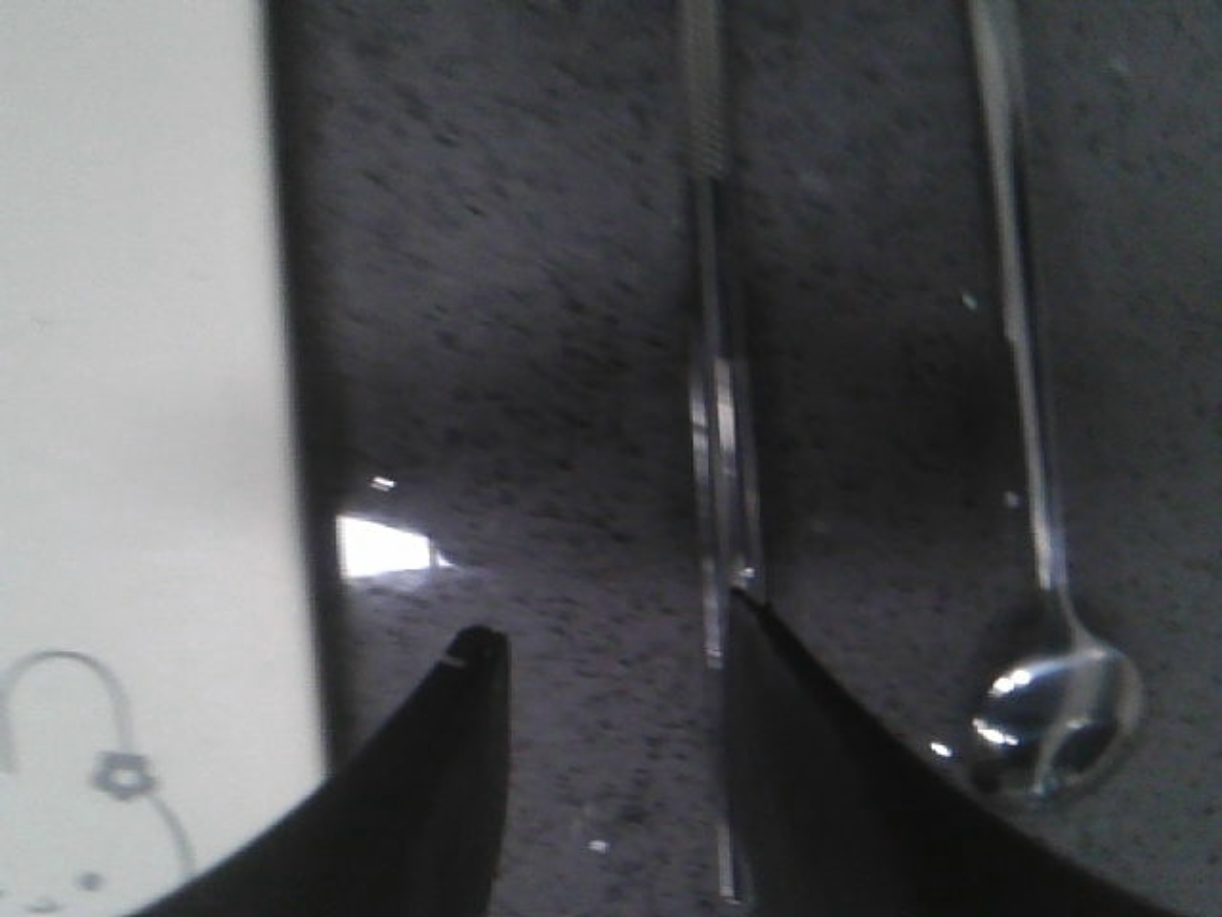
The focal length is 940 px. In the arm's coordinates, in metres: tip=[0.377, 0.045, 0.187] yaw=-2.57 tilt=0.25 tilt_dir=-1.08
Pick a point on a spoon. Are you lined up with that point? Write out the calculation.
Spoon: pixel (1054, 721)
Where the gripper would land: (618, 557)
Offset right in the picture ≈ 0.091 m
Offset up in the picture ≈ -0.038 m
Picture right, in the arm's axes = (cos(yaw), sin(yaw)) = (cos(-2.57), sin(-2.57)) = (-0.841, -0.541)
Picture up, in the arm's axes = (-sin(yaw), cos(yaw)) = (0.541, -0.841)
Move = offset right × picture right + offset up × picture up = 0.091 × (-0.841, -0.541) + (-0.038) × (0.541, -0.841) = (-0.097, -0.017) m
New position = tip + move = (0.377, 0.045) + (-0.097, -0.017) = (0.280, 0.028) m
Length of the move = √((-0.097)² + (-0.017)²) = 0.098 m
Lined up (within 0.02 m)? 0.098 ≥ 0.02, so no
